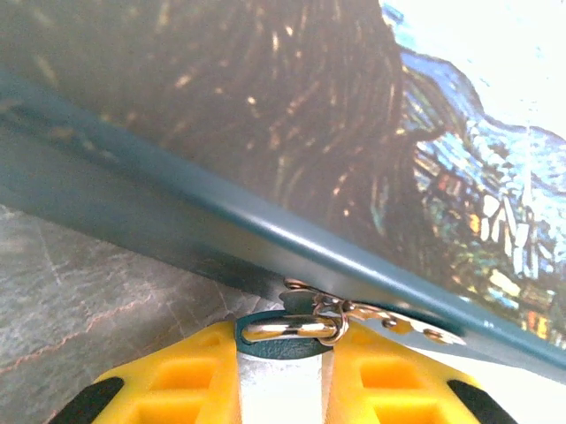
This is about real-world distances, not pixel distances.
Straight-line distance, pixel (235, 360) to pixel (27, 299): 53 millimeters.
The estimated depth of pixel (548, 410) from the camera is 196 millimeters.
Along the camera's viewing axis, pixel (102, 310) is 90 millimeters out.
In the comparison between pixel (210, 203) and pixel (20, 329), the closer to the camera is pixel (210, 203).
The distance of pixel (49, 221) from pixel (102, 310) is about 26 millimeters.
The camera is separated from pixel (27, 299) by 82 millimeters.
